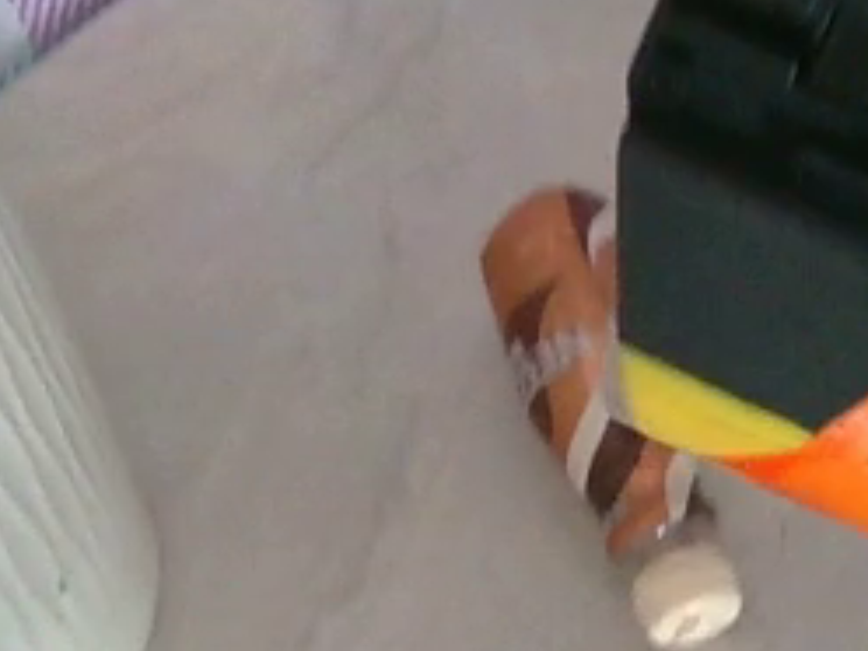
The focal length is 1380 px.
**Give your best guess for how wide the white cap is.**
0.031 metres

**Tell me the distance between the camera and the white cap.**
0.419 metres

